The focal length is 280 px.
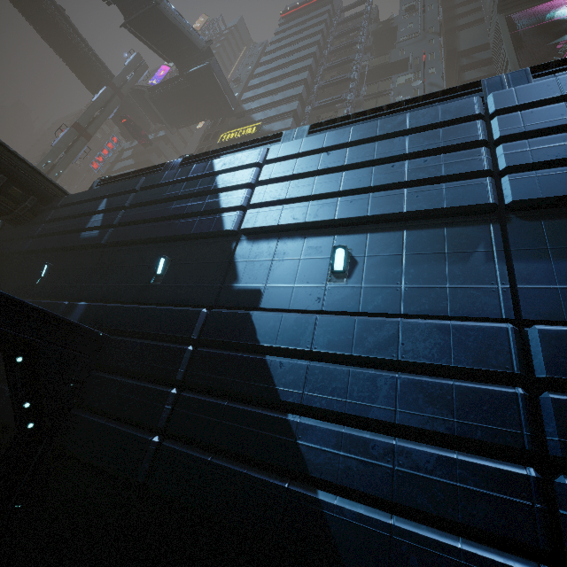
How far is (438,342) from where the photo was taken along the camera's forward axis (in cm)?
450

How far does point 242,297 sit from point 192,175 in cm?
611

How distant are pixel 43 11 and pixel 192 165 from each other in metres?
44.5

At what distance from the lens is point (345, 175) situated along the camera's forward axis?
7293mm

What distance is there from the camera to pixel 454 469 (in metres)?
3.68

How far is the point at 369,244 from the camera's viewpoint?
6191 millimetres

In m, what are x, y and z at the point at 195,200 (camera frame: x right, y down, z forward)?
(-2.96, -2.78, 9.52)

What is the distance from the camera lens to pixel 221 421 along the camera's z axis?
5242mm

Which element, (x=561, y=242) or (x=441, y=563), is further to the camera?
(x=561, y=242)

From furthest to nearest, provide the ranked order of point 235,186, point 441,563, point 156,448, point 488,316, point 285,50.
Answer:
point 285,50
point 235,186
point 156,448
point 488,316
point 441,563

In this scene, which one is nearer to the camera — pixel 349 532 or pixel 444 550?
pixel 444 550

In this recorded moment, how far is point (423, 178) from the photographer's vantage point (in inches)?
247

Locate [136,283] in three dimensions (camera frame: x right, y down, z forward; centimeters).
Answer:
(-455, -1, 880)

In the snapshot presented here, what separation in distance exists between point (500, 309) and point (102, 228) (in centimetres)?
1300

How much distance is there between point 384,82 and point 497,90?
30.1 m

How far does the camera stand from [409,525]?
11.8ft

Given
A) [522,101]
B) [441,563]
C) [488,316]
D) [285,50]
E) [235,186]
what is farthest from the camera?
[285,50]

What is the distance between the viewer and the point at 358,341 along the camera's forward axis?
5.00 m

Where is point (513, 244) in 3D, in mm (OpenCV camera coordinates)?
(4074, -683, 5023)

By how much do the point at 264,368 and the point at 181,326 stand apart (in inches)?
103

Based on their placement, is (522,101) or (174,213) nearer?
(522,101)

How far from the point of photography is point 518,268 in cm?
479

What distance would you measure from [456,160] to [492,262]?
2.58 metres
